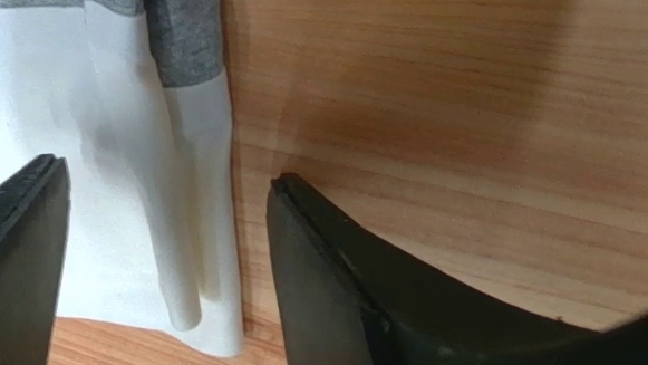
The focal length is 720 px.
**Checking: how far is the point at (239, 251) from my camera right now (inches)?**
6.5 in

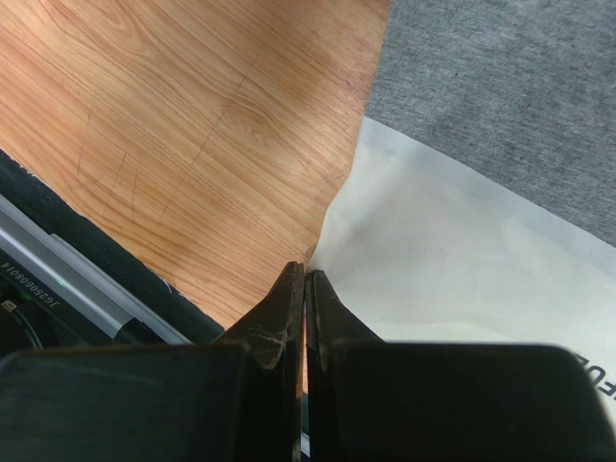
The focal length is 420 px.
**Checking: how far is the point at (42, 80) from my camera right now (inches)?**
6.6 in

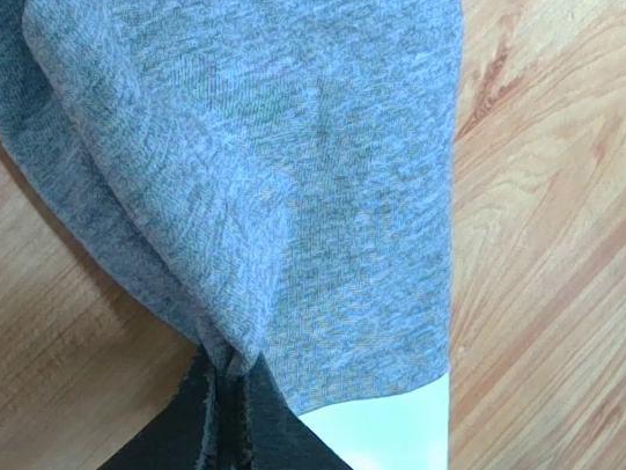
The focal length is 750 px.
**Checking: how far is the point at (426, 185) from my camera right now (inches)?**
6.1 in

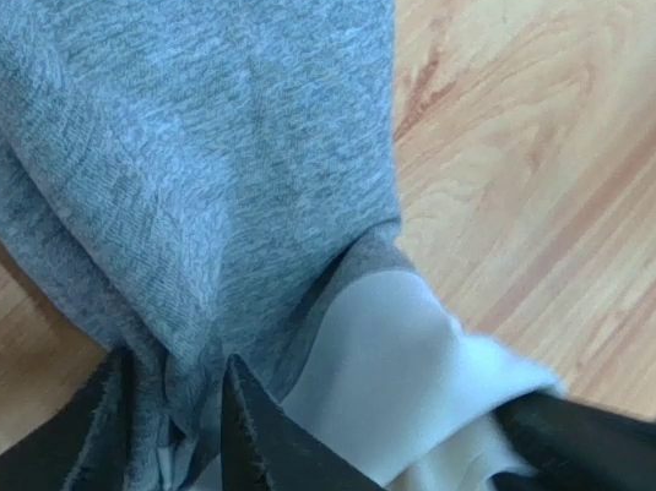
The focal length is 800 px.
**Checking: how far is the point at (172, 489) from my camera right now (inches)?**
5.7 in

